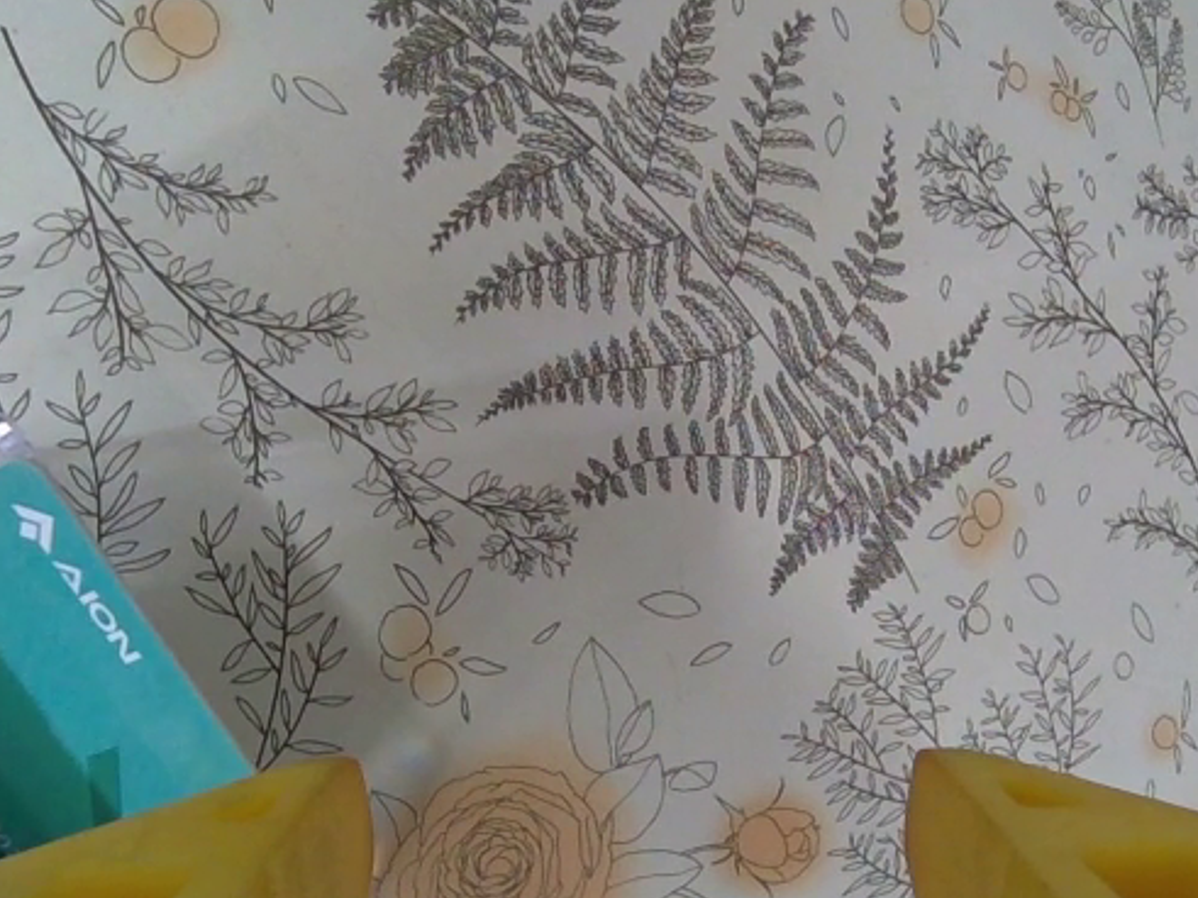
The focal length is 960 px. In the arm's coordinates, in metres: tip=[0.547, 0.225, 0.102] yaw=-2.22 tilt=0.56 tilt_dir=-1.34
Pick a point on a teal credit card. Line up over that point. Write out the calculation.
Teal credit card: pixel (18, 706)
Where the gripper would land: (464, 631)
Offset right in the picture ~ -0.060 m
Offset up in the picture ~ 0.007 m (as if seen from straight overhead; perspective puts the point's pixel below the landing spot)
Picture right, in the arm's axes = (cos(yaw), sin(yaw)) = (cos(-2.22), sin(-2.22)) = (-0.605, -0.797)
Picture up, in the arm's axes = (-sin(yaw), cos(yaw)) = (0.797, -0.605)
Move = offset right * picture right + offset up * picture up = -0.060 * (-0.605, -0.797) + 0.007 * (0.797, -0.605) = (0.042, 0.044) m
New position = tip + move = (0.547, 0.225) + (0.042, 0.044) = (0.589, 0.269) m
Length of the move = sqrt(0.042**2 + 0.044**2) = 0.061 m
Lined up already (within 0.02 m)? 0.061 >= 0.02, so no
